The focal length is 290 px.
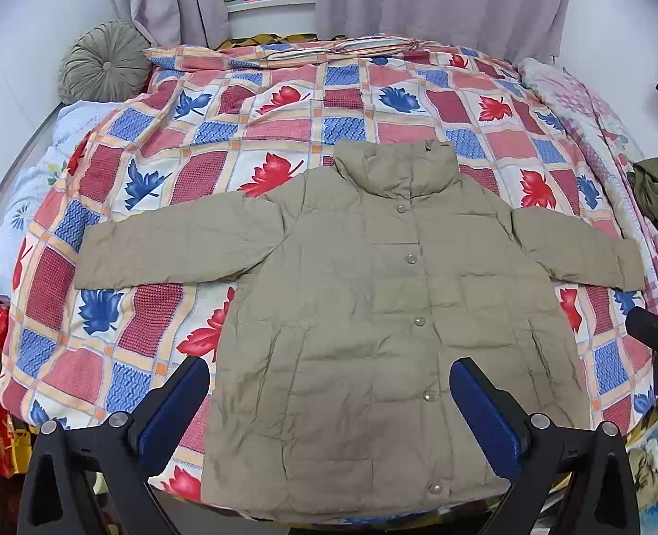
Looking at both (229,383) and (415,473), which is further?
(229,383)

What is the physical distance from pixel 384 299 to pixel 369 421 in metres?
0.169

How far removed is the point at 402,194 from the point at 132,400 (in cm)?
57.9

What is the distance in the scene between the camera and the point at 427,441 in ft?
0.932

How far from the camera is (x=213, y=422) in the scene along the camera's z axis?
311mm

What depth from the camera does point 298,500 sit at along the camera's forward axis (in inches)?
9.97

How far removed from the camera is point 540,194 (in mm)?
508

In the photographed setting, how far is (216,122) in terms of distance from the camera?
584mm

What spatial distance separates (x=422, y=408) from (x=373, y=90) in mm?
706

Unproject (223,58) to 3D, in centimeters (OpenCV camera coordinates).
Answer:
(-31.8, -64.1, 66.6)

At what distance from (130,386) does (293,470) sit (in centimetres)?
28.8

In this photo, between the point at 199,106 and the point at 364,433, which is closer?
the point at 364,433

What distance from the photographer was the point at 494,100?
25.48 inches

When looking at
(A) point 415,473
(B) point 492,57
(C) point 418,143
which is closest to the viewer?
(A) point 415,473

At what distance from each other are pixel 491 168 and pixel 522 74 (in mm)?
746

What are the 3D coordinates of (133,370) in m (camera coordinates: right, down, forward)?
(-0.314, 0.162, 0.361)

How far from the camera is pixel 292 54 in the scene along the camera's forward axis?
0.690 meters

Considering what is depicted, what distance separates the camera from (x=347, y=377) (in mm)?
343

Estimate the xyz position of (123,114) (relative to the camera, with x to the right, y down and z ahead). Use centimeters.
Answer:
(-51.4, -39.0, 50.9)

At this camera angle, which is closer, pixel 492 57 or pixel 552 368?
pixel 552 368

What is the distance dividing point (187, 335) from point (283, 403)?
0.598ft

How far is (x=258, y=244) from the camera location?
1.424ft

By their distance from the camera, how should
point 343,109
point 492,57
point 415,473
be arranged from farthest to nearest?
point 492,57 > point 343,109 > point 415,473
